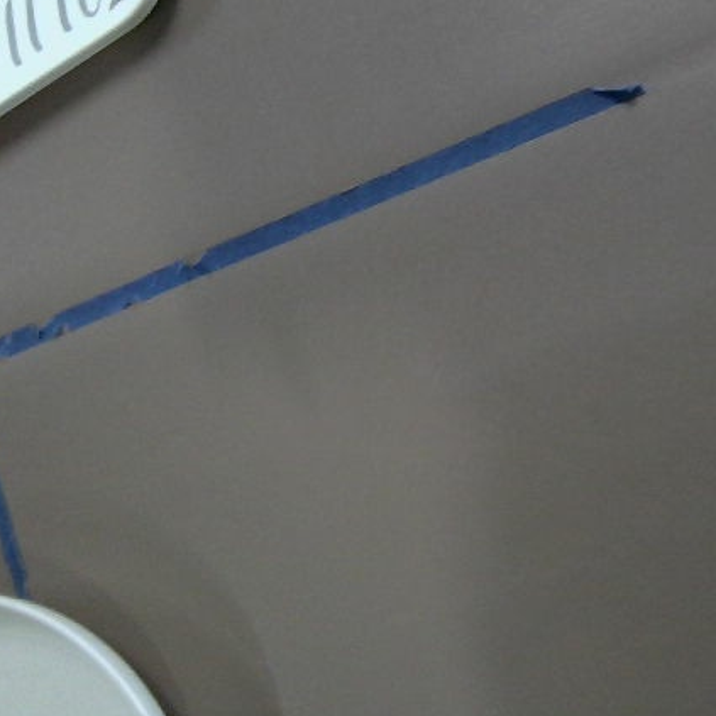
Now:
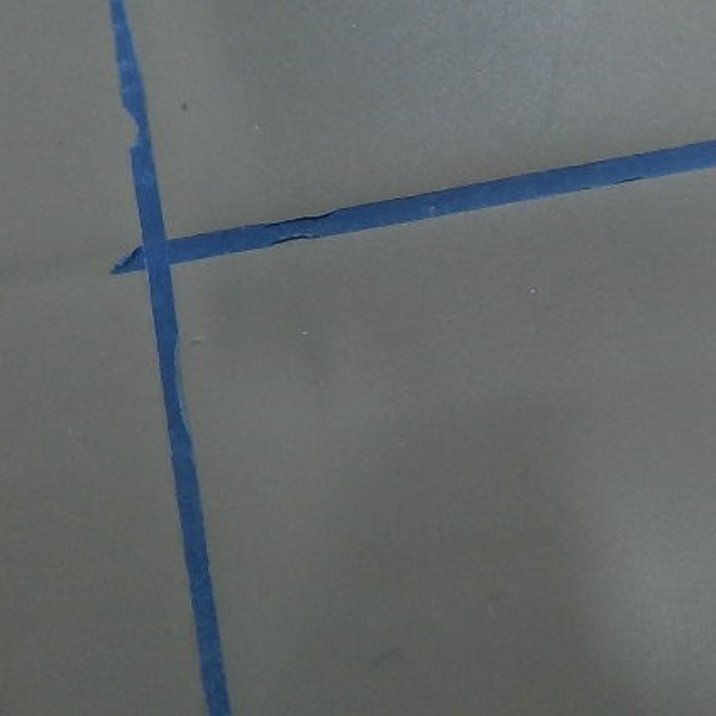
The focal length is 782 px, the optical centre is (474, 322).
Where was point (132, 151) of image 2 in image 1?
out of view
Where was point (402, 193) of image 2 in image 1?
out of view
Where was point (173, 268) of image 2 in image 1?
out of view
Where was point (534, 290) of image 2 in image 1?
out of view
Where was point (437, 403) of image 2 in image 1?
out of view
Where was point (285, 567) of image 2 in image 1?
out of view
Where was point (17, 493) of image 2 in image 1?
out of view
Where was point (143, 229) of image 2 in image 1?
out of view
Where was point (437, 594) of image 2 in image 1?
out of view
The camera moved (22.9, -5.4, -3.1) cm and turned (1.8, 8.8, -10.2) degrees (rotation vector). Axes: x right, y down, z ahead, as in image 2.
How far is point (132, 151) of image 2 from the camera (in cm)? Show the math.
Match in image 1: out of view, so can't triangulate
Depth ≈ 31.6 cm
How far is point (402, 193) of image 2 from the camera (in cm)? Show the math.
Match in image 1: out of view, so can't triangulate
Depth ≈ 30.7 cm
